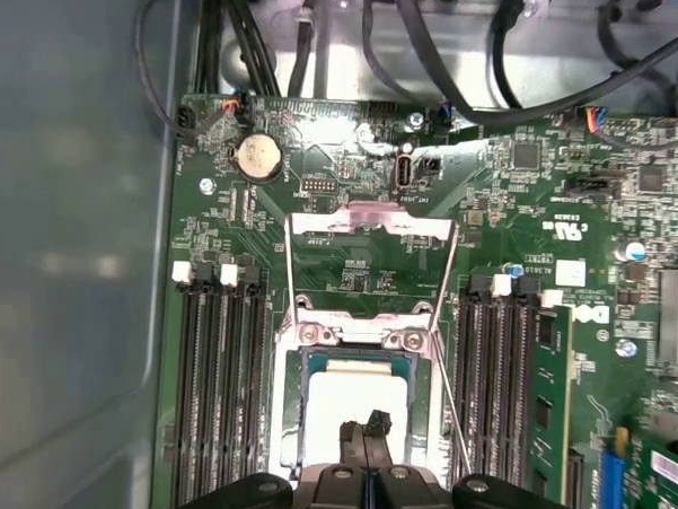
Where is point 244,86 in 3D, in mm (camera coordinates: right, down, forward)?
(-48, -86, 228)

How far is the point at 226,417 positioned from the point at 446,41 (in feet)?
0.692

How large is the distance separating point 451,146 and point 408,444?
137 mm

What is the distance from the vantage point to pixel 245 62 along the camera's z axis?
223 millimetres

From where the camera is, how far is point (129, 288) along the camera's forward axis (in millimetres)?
178

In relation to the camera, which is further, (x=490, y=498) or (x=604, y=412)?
(x=604, y=412)

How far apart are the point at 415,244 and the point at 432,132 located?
5.3 centimetres

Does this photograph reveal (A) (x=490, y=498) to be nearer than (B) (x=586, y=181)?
Yes

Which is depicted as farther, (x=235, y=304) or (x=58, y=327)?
(x=235, y=304)

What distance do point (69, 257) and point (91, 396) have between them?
5.1 centimetres

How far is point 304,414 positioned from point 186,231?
3.92 inches

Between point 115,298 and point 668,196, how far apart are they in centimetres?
24.5

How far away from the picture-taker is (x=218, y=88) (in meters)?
0.227

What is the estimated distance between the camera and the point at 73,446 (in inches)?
5.71

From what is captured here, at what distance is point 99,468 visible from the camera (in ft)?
0.536

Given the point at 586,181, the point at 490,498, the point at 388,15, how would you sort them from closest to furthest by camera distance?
the point at 490,498 → the point at 586,181 → the point at 388,15

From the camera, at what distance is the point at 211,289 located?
7.70 inches

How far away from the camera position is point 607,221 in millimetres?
207

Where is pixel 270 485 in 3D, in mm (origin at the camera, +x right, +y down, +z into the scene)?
(-16, 53, 101)

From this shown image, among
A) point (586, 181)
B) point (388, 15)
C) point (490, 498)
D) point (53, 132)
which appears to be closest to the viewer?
point (490, 498)

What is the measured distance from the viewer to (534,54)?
0.736 feet

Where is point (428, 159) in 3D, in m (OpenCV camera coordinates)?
(0.039, -0.042, 0.198)

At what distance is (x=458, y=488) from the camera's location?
0.345 ft
